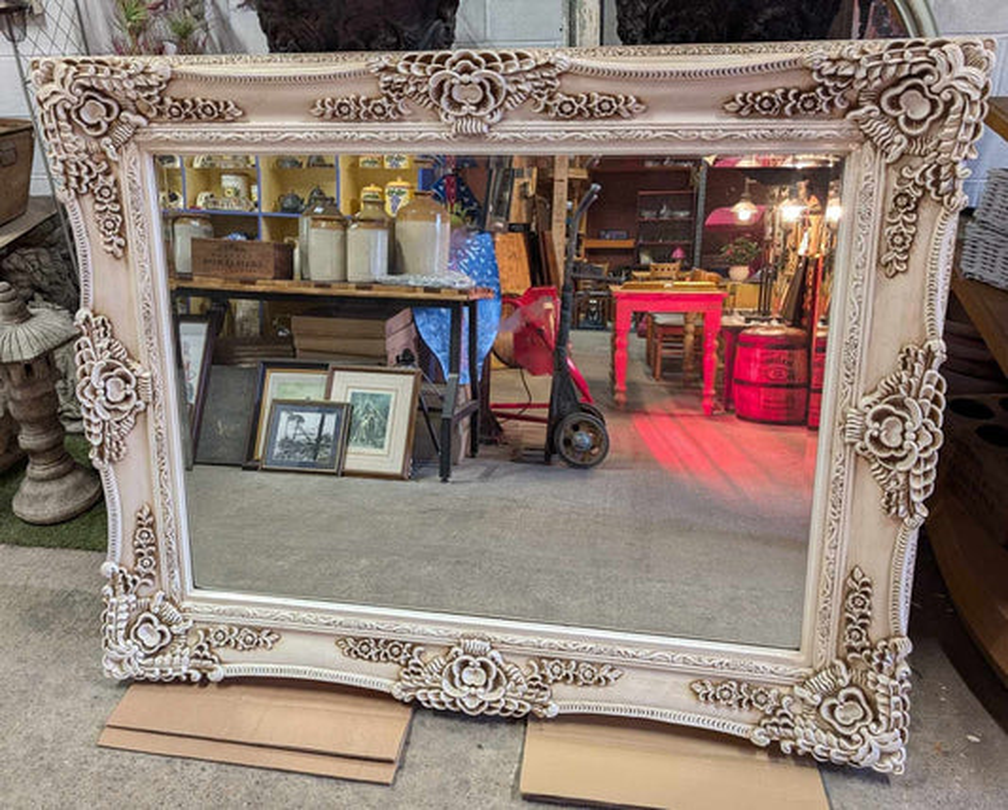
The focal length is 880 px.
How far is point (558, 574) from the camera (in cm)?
125.3
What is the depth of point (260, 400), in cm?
133.8
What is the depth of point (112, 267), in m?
1.188
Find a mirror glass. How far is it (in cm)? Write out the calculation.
Location: (553, 364)
Opposite edges: (178, 352), (814, 409)
Apparent size = sqrt((814 - 178)**2 + (409 - 352)**2) = 639 px
Actual size ~ 92.0 cm
Distance = focal length * actual size / apparent size = 880 * 92.0 / 639 = 126.7 cm
